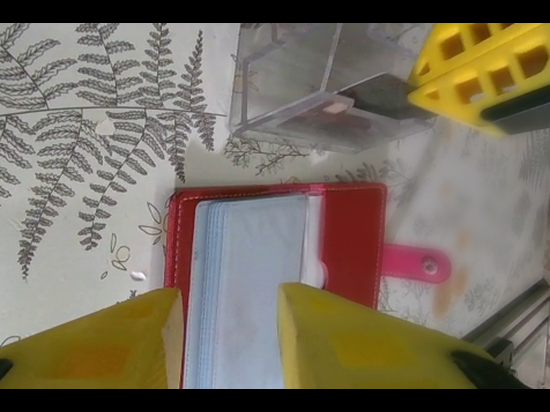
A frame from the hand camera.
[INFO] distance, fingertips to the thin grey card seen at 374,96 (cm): 12.0
